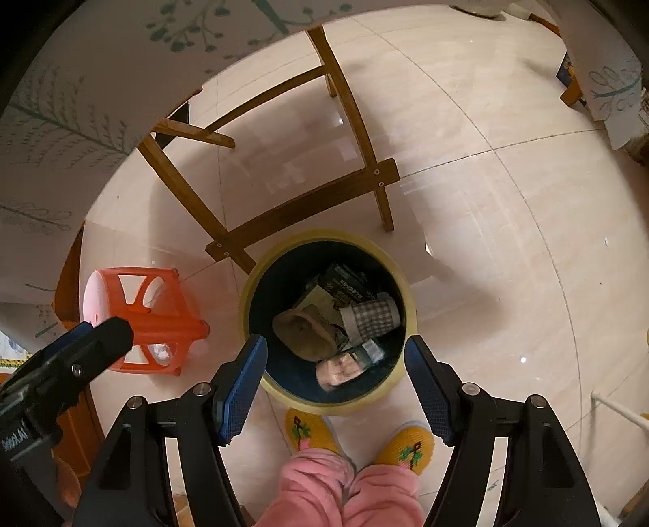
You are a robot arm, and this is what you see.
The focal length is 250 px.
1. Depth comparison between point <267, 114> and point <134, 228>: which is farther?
point <134, 228>
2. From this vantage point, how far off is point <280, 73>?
77.1 cm
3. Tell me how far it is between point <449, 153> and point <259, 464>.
102.8 cm
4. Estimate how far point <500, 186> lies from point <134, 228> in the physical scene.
138.2 cm
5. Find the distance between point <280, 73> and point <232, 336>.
103.6 cm
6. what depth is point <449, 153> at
54.7 cm
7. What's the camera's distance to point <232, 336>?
63.4 cm
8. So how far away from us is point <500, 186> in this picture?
50.5 cm
